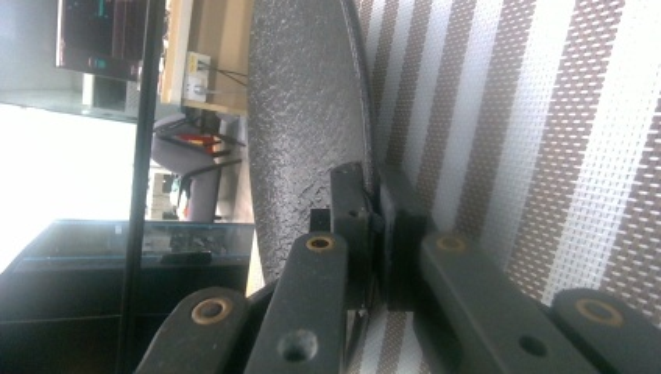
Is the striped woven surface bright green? No, its stripes are brownish and whitish-grey.
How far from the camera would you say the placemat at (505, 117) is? 10.4 cm.
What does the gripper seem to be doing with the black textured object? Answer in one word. Grasping
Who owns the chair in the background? The photo can't show who owns the chair.
